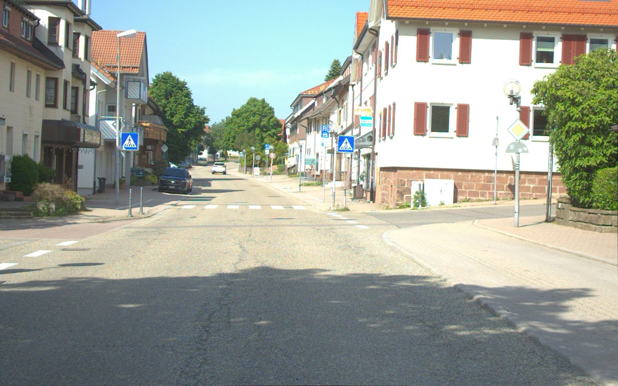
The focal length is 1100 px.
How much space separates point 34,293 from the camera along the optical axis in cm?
1356

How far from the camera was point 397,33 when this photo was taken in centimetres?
4773

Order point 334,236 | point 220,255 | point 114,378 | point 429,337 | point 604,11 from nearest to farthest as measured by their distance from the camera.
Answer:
point 114,378, point 429,337, point 220,255, point 334,236, point 604,11

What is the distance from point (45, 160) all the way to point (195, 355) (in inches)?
1436

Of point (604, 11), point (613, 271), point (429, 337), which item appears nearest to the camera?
point (429, 337)

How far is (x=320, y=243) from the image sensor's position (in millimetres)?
22959

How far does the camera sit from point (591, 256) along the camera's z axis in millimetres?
19841

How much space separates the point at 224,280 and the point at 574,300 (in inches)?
190

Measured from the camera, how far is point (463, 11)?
42.6m

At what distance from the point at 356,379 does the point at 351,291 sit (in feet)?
19.5

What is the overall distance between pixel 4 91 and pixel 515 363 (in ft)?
113

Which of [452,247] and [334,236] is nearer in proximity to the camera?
[452,247]

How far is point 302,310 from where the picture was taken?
1212 cm

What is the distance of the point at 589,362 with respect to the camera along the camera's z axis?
29.3ft

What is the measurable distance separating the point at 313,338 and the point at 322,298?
3.05 meters

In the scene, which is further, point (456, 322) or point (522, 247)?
point (522, 247)

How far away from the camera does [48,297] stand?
13.2 m

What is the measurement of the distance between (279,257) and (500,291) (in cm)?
589

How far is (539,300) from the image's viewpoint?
13281mm

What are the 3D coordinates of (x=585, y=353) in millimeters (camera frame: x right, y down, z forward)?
(2402, 1412, 9528)

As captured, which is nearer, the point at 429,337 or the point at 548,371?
the point at 548,371

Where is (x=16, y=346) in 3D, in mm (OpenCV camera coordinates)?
(-2511, 1353, 9552)

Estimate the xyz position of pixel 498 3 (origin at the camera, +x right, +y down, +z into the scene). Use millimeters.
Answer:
(7482, -7214, 43075)
